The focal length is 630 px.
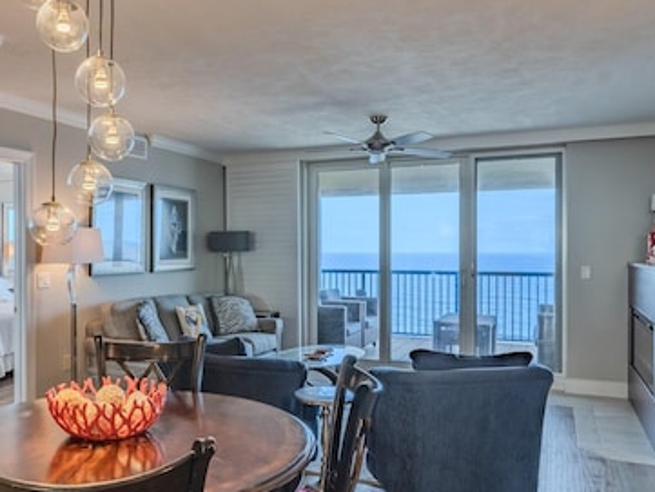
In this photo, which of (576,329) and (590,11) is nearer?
(590,11)

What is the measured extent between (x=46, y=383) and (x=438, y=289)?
13.3 feet

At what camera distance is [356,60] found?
3703mm

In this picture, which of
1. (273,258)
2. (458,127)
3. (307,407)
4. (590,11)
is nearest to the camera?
(590,11)

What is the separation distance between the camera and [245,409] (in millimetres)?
2257

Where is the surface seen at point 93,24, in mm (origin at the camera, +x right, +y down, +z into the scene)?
(-1146, -1083, 2973)

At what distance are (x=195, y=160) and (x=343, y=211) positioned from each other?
1.78 m

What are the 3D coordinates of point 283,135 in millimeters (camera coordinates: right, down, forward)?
(-439, -1084, 6146)

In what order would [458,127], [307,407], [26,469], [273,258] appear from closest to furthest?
[26,469] < [307,407] < [458,127] < [273,258]

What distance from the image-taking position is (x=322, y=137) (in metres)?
6.30

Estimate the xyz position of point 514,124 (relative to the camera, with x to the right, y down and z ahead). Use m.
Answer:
(1.66, -1.09, 5.87)

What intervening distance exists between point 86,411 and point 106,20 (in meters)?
1.99

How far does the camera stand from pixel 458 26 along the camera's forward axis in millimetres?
3186

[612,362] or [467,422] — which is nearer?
[467,422]

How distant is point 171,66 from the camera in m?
3.70

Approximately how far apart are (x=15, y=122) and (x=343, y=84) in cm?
240

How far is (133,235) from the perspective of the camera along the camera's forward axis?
5874 mm

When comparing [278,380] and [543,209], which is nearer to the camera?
[278,380]

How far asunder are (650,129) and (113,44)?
15.8 feet

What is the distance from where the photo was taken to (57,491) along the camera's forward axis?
1095mm

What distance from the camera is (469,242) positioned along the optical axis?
6.64m

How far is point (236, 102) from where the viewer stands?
4.71 meters

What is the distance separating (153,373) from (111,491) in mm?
1678
